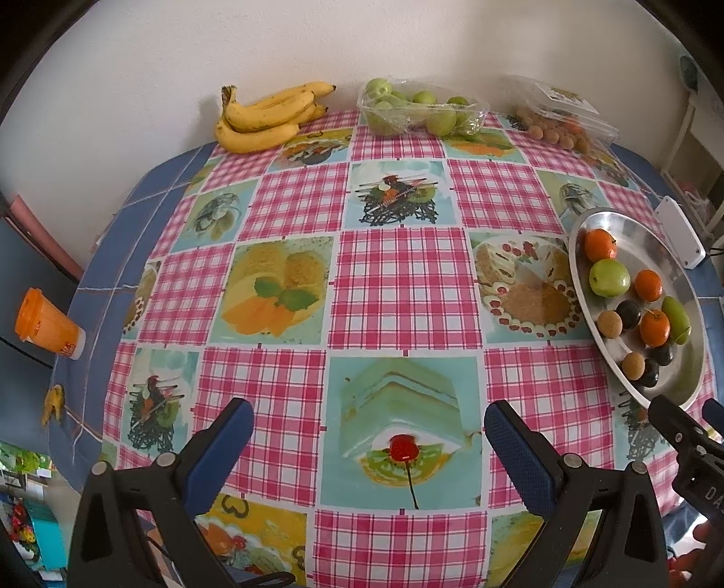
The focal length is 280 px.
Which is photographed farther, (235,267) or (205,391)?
(235,267)

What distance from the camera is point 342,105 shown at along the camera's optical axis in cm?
39.7

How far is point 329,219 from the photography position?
0.278 meters

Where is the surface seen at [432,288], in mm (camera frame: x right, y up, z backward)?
(56, 25, -229)

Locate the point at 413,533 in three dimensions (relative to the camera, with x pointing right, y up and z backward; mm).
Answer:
(32, -147, -147)

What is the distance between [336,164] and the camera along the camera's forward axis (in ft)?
1.045

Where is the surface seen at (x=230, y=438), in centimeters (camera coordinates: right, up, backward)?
(-4.7, -4.1, -8.1)

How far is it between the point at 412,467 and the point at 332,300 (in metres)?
0.148

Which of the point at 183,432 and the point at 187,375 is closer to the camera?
the point at 183,432

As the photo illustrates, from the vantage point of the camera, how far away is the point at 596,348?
7.23 inches

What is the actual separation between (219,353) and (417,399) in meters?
0.176

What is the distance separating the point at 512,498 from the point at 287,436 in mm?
173

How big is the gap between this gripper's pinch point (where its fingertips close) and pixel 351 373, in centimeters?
7.6

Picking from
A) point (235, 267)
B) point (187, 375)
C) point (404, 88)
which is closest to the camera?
point (187, 375)

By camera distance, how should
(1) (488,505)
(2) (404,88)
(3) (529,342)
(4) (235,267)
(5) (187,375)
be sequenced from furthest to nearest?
1. (2) (404,88)
2. (4) (235,267)
3. (5) (187,375)
4. (3) (529,342)
5. (1) (488,505)

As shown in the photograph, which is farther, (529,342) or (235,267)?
(235,267)

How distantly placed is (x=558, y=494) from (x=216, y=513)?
0.777 ft

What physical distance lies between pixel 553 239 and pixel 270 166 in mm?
376

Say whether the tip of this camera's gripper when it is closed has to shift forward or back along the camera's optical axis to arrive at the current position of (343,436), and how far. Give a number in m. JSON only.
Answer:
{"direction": "forward", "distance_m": 0.054}

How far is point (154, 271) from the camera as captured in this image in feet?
0.954

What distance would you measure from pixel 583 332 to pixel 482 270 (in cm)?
11.2

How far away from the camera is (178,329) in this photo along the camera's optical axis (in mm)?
244

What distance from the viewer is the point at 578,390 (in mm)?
172

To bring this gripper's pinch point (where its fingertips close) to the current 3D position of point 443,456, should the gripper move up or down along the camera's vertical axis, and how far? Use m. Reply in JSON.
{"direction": "down", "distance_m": 0.061}

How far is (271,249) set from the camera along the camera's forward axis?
26.9 centimetres

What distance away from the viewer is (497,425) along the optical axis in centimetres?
9.0

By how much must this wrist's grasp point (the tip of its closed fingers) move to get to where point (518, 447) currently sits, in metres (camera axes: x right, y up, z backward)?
(0.050, -0.007, 0.057)
